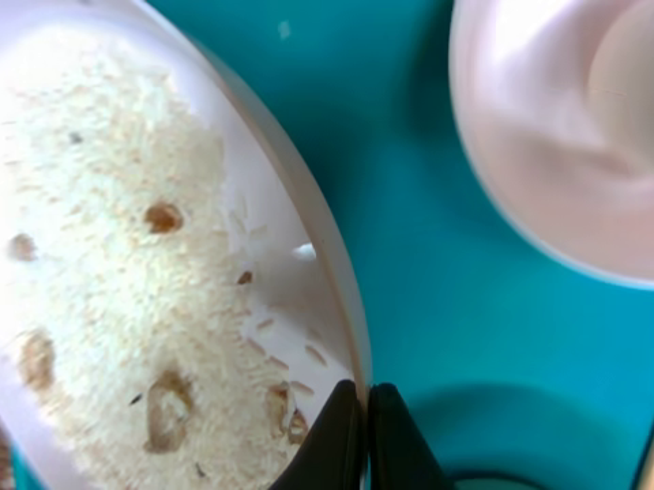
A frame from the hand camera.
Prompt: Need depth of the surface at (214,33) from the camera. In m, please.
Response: ~0.163 m.

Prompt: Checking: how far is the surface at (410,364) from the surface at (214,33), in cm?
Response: ~14.8 cm.

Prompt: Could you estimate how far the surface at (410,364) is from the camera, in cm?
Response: ~18.1 cm.

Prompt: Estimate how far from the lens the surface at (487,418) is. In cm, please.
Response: ~18.0 cm.

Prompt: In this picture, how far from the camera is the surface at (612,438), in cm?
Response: ~17.1 cm.

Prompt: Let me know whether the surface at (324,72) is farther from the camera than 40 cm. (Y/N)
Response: N.

